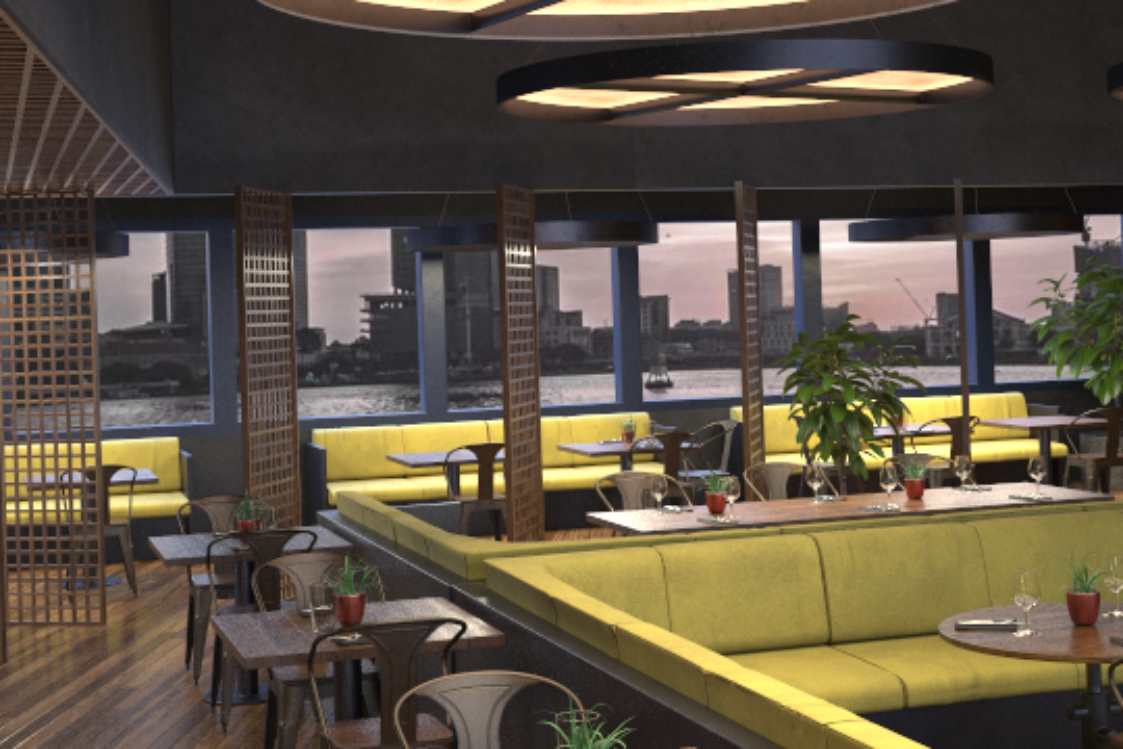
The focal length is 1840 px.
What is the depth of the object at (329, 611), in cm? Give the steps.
Edges: (290, 610), (364, 614)
Real size: about 27.8 cm
Size in pixels = sqrt((364 - 290)^2 + (614 - 610)^2) = 74 px
Distance from the camera = focal length * real size / size in pixels = 1840 * 27.8 / 74 = 691.2 cm
